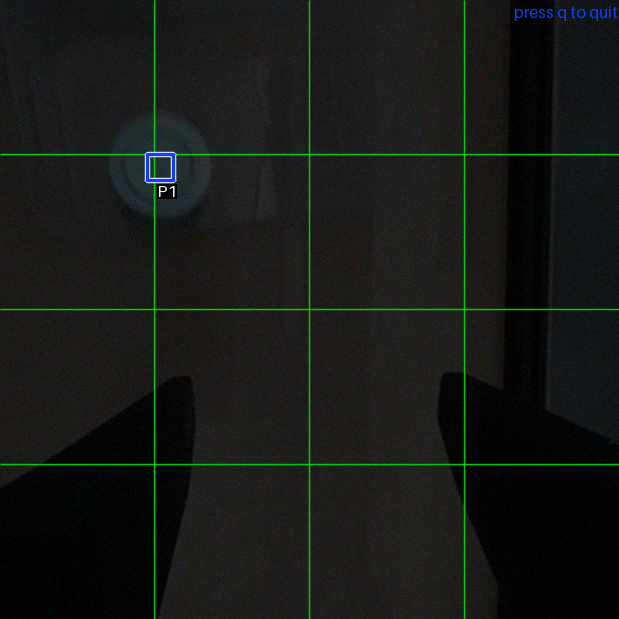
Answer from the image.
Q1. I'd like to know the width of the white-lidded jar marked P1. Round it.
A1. around 5 cm

